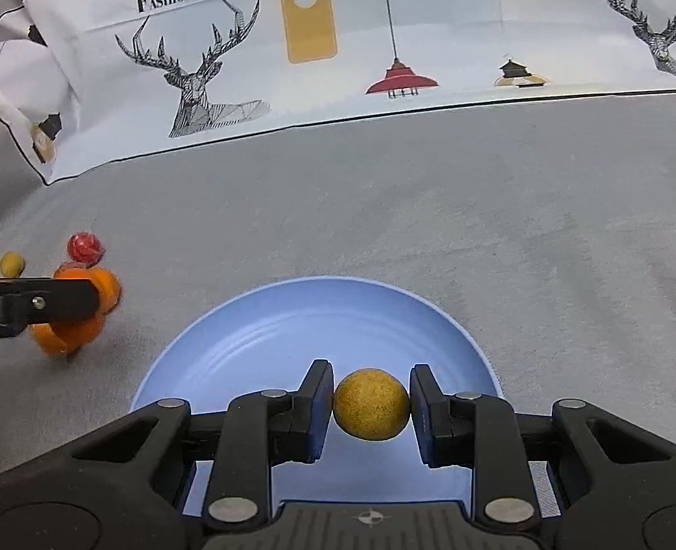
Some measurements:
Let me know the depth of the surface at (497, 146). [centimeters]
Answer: Roughly 39.2 centimeters.
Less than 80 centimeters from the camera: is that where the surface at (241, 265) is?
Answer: Yes.
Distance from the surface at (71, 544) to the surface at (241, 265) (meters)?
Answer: Roughly 0.307 meters.
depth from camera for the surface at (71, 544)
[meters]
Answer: Roughly 0.044 meters.
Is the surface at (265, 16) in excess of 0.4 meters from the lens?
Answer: Yes.
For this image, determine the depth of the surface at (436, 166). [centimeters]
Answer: Roughly 38.5 centimeters.
